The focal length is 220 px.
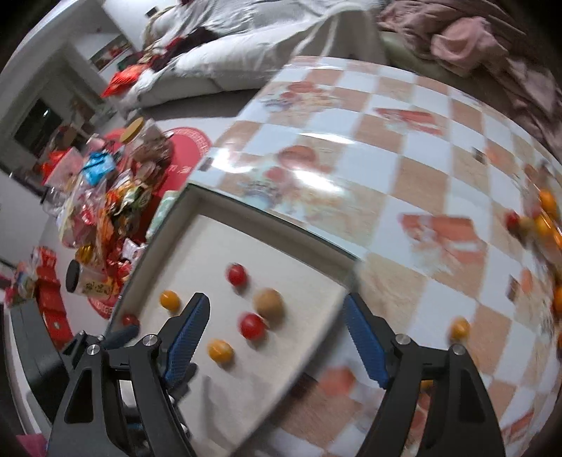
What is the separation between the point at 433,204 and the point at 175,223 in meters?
0.296

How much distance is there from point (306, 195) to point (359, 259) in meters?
0.101

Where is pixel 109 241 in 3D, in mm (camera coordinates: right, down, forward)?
(-453, 4, 464)

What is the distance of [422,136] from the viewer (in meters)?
0.209

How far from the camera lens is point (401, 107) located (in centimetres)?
23.5

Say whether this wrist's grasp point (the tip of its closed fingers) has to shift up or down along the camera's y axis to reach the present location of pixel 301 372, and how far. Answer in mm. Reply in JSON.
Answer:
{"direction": "down", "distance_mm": 80}

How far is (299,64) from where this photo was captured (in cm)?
33.6

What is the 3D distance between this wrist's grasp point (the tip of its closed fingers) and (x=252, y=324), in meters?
0.058

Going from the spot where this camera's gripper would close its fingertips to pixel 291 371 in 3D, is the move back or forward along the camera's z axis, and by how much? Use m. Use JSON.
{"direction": "forward", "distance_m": 0.036}

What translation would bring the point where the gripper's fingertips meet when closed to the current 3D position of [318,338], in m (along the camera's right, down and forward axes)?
(0.030, 0.035, 0.014)

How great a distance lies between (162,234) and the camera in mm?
235

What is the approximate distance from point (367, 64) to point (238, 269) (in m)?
0.431

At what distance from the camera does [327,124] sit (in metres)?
0.256

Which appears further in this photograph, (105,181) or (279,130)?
(105,181)

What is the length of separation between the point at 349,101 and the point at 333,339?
1.035 feet

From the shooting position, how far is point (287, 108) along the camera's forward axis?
0.955 feet

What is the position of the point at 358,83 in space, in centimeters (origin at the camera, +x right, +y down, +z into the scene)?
(14.0, -26.5, 27.5)

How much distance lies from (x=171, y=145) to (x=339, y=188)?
2.315 ft

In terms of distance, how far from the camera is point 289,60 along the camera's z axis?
729 mm

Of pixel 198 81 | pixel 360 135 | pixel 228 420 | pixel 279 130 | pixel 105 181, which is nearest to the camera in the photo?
pixel 228 420

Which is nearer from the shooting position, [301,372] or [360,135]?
[301,372]

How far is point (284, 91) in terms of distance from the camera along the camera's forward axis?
31.3 cm

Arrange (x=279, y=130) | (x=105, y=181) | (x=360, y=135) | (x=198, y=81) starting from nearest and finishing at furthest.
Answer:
(x=360, y=135) < (x=279, y=130) < (x=105, y=181) < (x=198, y=81)

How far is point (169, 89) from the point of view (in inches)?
49.47

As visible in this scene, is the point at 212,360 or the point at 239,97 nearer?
the point at 212,360

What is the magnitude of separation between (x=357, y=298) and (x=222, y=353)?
13.1 cm

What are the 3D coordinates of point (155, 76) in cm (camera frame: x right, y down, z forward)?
(-96.8, -132.0, 116.5)
